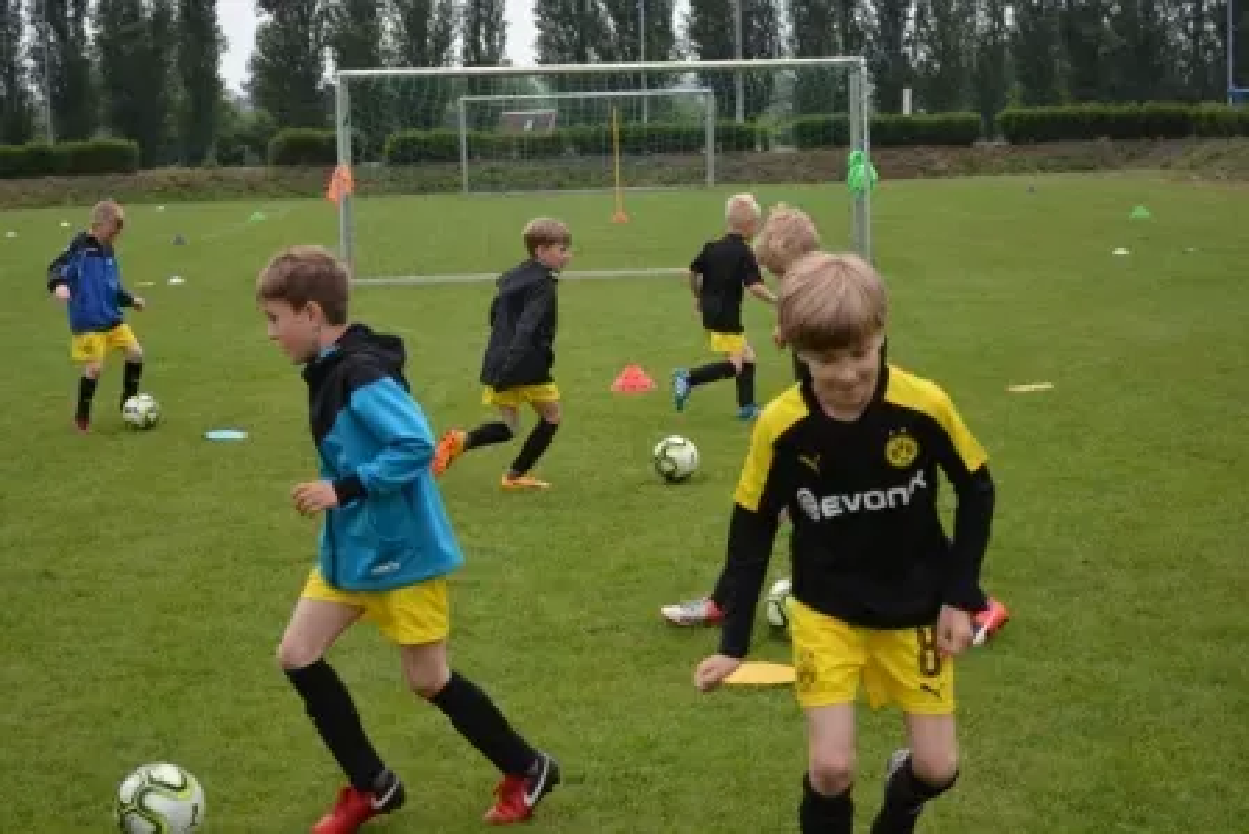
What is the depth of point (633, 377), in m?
14.477
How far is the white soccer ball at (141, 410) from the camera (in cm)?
1318.0
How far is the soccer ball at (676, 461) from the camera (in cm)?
1049.2
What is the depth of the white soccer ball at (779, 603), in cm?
723.4
